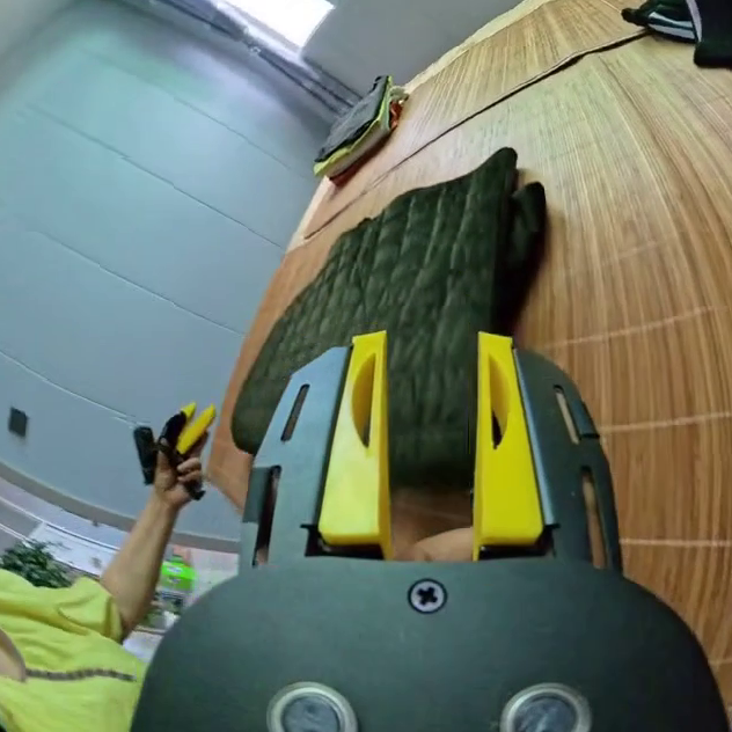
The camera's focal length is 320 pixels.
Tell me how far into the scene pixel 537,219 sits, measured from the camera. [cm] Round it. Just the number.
22
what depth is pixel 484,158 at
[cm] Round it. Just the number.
34
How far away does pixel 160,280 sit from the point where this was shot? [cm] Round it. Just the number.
125
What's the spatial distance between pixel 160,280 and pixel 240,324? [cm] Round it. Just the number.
41
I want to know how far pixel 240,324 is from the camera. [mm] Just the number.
1440
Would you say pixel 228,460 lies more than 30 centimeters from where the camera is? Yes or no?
Yes.
